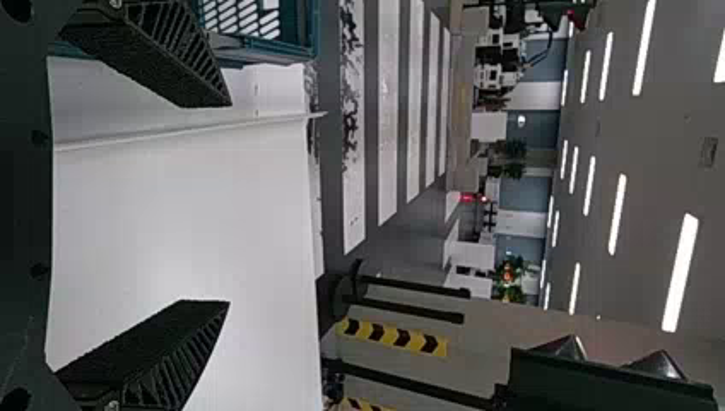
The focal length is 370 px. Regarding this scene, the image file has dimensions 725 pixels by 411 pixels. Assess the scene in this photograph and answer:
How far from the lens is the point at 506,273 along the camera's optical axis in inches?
405.87

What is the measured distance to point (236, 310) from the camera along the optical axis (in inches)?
21.41

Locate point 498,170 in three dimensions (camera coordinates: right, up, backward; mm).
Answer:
(5107, 1257, -13943)

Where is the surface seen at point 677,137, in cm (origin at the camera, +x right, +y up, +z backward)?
(332.4, 69.6, -387.3)

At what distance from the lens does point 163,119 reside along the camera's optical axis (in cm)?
40.1

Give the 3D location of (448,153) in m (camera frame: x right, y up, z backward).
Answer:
(1.531, 0.899, -6.601)

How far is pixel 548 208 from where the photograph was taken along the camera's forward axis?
1352.8cm

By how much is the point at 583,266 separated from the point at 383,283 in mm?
6287

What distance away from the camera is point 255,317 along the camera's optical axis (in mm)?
584

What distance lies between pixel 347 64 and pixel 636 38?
5423 millimetres

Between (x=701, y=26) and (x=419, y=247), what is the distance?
148.12 inches

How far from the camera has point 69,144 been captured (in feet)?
0.988

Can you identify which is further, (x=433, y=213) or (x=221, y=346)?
(x=433, y=213)

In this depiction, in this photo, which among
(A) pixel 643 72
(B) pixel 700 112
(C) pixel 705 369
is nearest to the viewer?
(C) pixel 705 369

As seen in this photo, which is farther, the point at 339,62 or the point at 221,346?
the point at 339,62

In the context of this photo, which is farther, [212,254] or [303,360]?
[303,360]

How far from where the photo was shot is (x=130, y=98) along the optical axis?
36.9 centimetres

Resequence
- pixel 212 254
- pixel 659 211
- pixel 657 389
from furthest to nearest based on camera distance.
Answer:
1. pixel 659 211
2. pixel 657 389
3. pixel 212 254

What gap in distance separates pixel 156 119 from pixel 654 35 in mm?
6422

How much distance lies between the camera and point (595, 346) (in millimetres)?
2453

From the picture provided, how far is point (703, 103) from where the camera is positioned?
343.3cm

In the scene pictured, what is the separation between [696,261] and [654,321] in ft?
3.642

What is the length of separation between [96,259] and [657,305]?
5.108 meters
